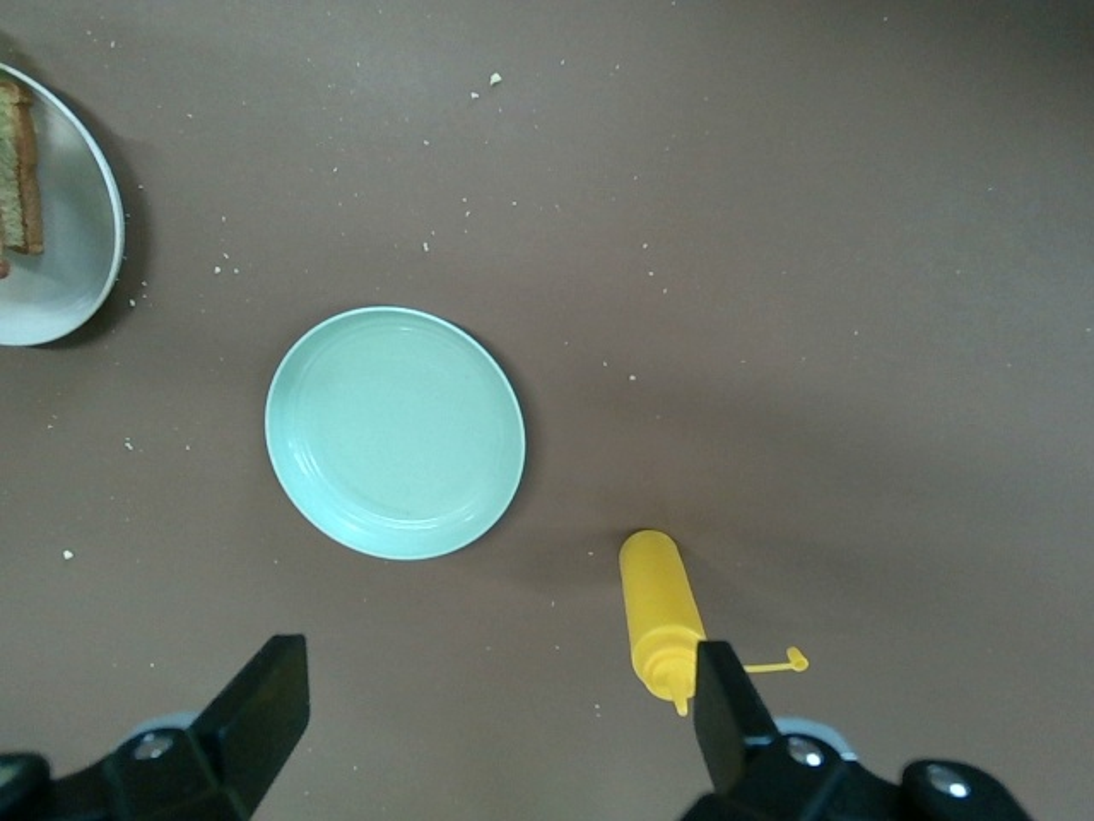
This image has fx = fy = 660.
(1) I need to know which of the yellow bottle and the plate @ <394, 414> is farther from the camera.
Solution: The plate, by depth.
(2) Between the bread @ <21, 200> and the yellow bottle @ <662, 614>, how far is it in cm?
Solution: 53.6 cm
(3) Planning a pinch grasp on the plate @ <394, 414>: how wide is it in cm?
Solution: Roughly 19.8 cm.
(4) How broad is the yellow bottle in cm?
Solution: 4.7 cm wide.
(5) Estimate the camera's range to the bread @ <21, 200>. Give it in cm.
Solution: It's 47.4 cm away.
